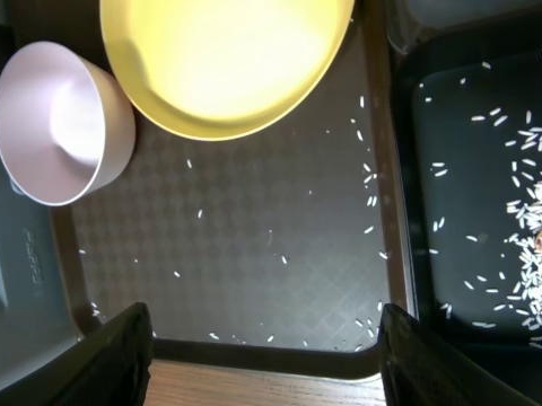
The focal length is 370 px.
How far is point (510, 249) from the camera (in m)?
0.207
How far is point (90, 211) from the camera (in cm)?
32.6
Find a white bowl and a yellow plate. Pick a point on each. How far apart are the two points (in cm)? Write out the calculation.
White bowl: pixel (62, 107), depth ~ 31.8 cm
Yellow plate: pixel (220, 61), depth ~ 25.6 cm
Gap across the image ~ 14.6 cm
Depth gap = 31.8 - 25.6 = 6.2 cm
Straight-line distance = sqrt(gap across the image**2 + depth gap**2) = sqrt(14.6**2 + 6.2**2) = 15.9 cm
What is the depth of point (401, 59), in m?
0.209
